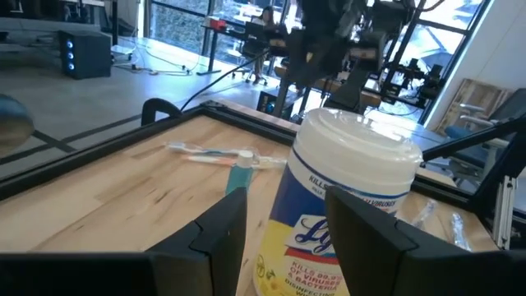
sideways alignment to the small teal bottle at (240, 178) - Left 0.049 metres.
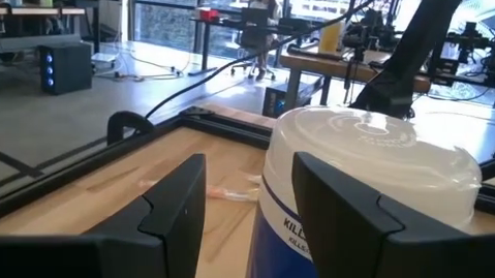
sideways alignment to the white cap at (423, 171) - Right 0.076 metres.
